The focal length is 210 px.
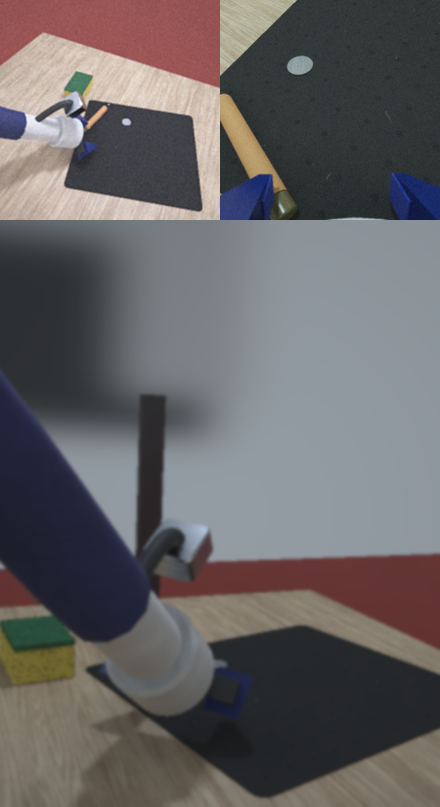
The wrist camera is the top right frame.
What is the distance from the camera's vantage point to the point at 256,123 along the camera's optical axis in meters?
0.154

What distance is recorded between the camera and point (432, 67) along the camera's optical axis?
17.7cm

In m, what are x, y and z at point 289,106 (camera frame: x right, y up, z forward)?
(-0.032, 0.002, 0.162)

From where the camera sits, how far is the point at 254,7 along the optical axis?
24.9 centimetres

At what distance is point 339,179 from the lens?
0.130 meters

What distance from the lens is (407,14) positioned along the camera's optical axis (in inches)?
8.64

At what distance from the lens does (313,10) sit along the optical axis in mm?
235

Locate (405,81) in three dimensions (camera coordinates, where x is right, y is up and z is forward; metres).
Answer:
(0.059, 0.022, 0.170)

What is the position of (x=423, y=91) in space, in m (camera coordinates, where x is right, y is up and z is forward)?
(0.070, 0.014, 0.164)

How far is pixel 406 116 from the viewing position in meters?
0.152

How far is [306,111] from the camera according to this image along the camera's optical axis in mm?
159

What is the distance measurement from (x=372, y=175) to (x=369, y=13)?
0.560 feet

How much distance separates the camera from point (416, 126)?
14.7 cm
